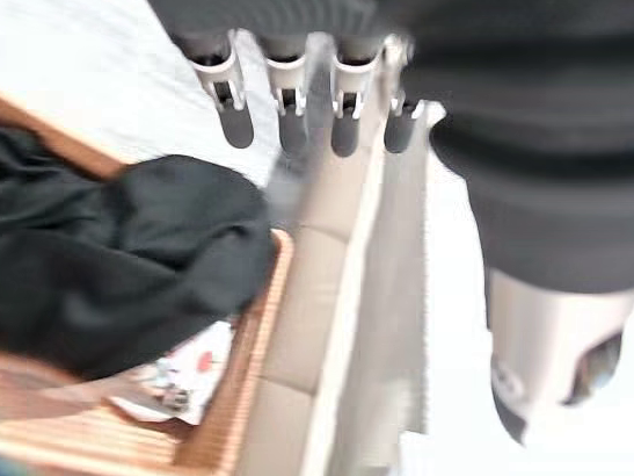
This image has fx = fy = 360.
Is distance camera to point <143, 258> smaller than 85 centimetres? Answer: yes
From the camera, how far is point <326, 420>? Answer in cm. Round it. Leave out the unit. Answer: 37
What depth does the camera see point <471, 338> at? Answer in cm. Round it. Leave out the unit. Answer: 34
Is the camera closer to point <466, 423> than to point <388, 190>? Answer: yes
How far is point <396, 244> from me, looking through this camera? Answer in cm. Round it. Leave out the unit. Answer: 51
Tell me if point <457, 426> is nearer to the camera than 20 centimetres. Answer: no
